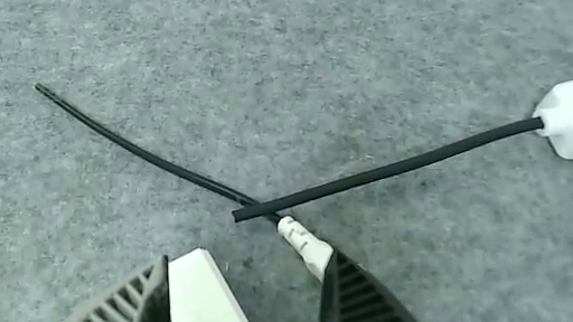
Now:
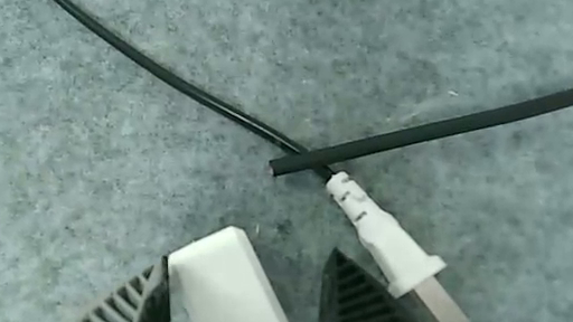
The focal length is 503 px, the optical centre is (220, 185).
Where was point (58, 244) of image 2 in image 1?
[71, 288]
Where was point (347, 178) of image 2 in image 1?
[292, 220]
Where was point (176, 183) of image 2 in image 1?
[162, 236]
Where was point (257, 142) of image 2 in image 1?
[224, 202]
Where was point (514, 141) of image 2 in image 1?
[422, 187]
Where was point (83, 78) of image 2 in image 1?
[92, 166]
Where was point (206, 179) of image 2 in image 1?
[185, 231]
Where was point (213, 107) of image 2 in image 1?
[189, 179]
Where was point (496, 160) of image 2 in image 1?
[409, 202]
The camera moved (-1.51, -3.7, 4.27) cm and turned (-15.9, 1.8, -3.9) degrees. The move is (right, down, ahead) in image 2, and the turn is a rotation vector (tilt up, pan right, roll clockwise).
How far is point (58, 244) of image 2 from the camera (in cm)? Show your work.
Match in image 1: (71, 288)
Lens distortion: small
Corrected for the turn = (71, 288) rotated by (15.9, -1.8, 3.9) degrees = (54, 137)
Disparity in y = 137 - 244 = -107 px
Pixels from centre = 137 - 185 = -48 px
Depth = (focal length * move down - pixels from centre * move ahead) / disparity = (503 * (-3.7) - (-48) * 4.27) / (-107) = (-1861.1 - (-204.96)) / (-107) = -1656.14 / (-107) = 15.5 cm
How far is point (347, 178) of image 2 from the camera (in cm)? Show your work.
Match in image 1: (292, 220)
Lens distortion: small
Corrected for the turn = (292, 220) rotated by (15.9, -1.8, 3.9) degrees = (279, 83)
Disparity in y = 83 - 178 = -95 px
Pixels from centre = 83 - 185 = -102 px
Depth = (focal length * move down - pixels from centre * move ahead) / disparity = (503 * (-3.7) - (-102) * 4.27) / (-95) = (-1861.1 - (-435.54)) / (-95) = -1425.56 / (-95) = 15.0 cm
